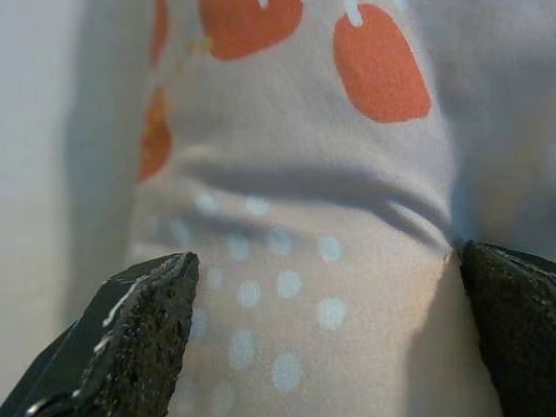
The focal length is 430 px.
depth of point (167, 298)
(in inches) 3 in
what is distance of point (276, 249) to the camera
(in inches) 4 in
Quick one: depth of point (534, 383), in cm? 7 cm
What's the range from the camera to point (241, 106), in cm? 11 cm
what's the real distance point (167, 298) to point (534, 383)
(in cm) 7 cm
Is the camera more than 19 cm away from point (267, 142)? Nope
